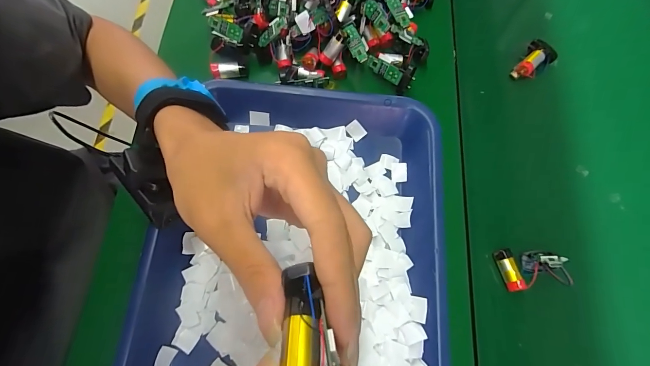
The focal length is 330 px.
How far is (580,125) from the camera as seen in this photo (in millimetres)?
631

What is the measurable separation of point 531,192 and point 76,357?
0.504 m

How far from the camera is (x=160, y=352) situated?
26.3cm

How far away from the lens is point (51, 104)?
27.4 centimetres

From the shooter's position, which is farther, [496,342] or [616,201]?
[616,201]

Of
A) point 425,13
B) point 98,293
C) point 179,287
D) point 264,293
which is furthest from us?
point 425,13

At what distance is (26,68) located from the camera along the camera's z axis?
235mm

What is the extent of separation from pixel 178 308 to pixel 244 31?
279 millimetres

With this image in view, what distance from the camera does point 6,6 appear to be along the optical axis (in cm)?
21.9

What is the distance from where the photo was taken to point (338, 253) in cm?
13.0

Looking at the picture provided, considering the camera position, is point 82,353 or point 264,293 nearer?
point 264,293

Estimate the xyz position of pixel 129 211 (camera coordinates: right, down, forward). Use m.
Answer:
(-0.206, 0.030, 0.344)

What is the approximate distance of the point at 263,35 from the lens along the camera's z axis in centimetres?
35.5

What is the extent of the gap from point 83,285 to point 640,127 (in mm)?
861

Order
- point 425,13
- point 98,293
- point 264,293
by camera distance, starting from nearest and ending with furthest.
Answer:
point 264,293, point 98,293, point 425,13

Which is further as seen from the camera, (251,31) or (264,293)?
(251,31)

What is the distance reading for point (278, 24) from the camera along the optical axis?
0.339 m

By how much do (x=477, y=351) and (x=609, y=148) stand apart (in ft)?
1.834

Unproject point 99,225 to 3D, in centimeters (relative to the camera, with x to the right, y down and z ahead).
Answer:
(-22.6, 4.2, 32.8)

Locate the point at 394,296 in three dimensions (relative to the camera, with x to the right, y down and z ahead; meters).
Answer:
(0.060, 0.097, 0.279)

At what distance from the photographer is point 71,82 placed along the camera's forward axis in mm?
268

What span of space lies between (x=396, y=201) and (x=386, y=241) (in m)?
0.041

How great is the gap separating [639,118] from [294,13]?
63.4 cm
